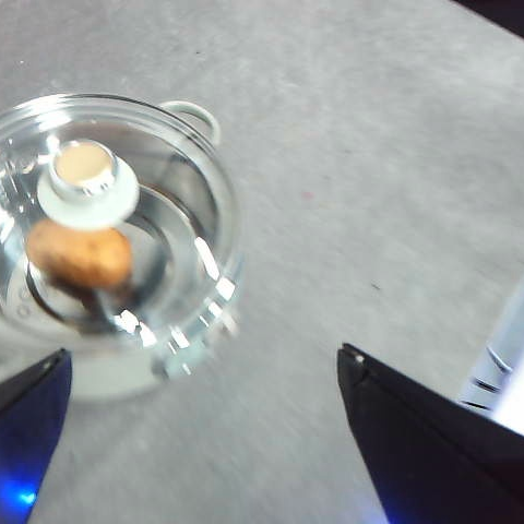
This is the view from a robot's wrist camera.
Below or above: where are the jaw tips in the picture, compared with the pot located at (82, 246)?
below
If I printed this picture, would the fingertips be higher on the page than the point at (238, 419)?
yes
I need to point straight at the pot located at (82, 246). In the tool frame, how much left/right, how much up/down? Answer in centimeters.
10.0 centimeters to the left; 5.8 centimeters down
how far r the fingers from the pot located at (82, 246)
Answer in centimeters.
29.3 centimeters
